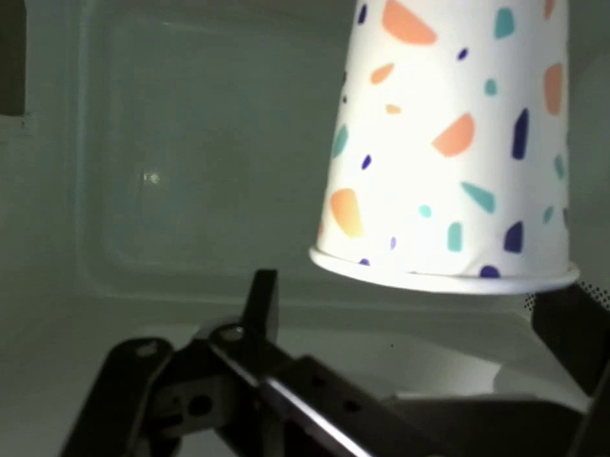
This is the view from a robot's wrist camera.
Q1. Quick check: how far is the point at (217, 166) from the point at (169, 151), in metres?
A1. approximately 0.032 metres

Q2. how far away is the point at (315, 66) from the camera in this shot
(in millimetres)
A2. approximately 329 millimetres

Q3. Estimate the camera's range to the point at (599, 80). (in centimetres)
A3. approximately 30.0 centimetres

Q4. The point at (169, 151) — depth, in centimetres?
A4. approximately 32.0 centimetres

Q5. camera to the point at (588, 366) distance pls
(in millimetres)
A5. approximately 127 millimetres

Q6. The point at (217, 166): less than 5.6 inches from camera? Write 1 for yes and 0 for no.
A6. 0

